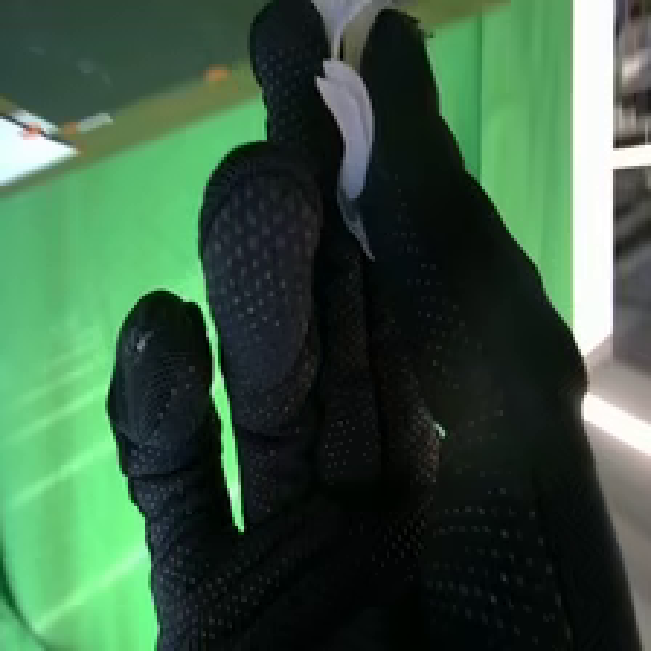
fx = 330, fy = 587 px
Along the viewing direction, how far away is the surface at (524, 228)?
(a) 0.959 metres (b) 0.262 metres (c) 0.501 metres (d) 0.137 metres
a
